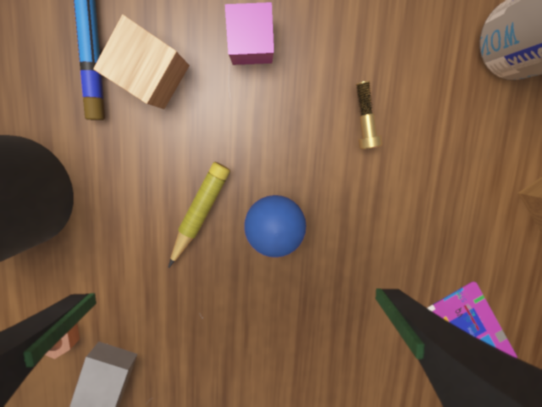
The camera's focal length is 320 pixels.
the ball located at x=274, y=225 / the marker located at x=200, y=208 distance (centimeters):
5.9
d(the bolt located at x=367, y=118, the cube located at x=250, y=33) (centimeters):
9.3
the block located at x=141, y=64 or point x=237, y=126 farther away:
point x=237, y=126
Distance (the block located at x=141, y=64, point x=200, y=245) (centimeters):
12.9
